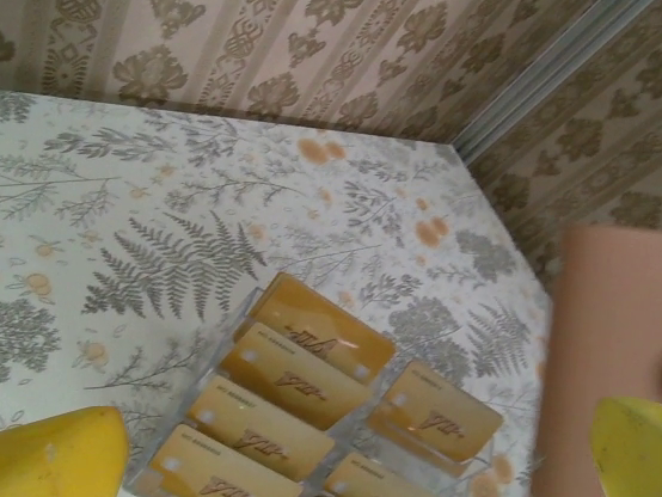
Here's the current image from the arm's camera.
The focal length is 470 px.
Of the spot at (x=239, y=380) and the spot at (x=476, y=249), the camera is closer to the spot at (x=239, y=380).
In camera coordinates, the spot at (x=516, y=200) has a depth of 786 mm.
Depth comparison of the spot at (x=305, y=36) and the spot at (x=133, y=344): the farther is the spot at (x=305, y=36).
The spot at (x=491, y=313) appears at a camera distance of 591 mm.
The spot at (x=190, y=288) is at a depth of 370 mm.
